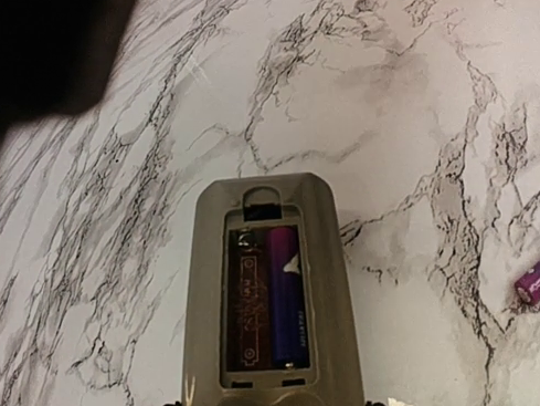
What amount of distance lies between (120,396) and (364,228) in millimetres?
130

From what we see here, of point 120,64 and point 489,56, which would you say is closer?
point 489,56

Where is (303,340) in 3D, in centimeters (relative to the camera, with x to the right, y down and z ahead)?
(0.9, 3.5, 9.1)

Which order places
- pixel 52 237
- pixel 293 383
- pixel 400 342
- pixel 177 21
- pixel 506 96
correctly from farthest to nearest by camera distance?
pixel 177 21 > pixel 52 237 > pixel 506 96 > pixel 400 342 > pixel 293 383

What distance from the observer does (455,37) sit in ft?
0.590

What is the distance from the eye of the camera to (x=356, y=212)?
0.480 feet

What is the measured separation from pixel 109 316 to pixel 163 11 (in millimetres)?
445

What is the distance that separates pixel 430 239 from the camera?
0.412 feet

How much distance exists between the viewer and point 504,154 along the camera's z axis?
0.129 meters

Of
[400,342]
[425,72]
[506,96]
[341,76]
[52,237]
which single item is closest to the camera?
[400,342]

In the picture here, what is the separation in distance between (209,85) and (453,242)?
204 mm

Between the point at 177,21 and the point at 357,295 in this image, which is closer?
the point at 357,295

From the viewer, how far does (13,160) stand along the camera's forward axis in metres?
0.434

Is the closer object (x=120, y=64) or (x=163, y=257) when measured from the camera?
(x=163, y=257)

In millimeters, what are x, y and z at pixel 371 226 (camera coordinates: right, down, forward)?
(39, 9, 140)

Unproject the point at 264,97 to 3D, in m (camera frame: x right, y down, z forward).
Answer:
(-0.003, -0.064, 0.221)

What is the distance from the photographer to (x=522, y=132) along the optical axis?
0.130 metres

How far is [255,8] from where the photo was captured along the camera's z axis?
1.041 ft

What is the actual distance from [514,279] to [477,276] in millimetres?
13

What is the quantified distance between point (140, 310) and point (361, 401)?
0.400 feet

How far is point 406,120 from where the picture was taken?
6.37 inches

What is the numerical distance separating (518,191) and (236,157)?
0.452 feet

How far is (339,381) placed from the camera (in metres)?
0.083
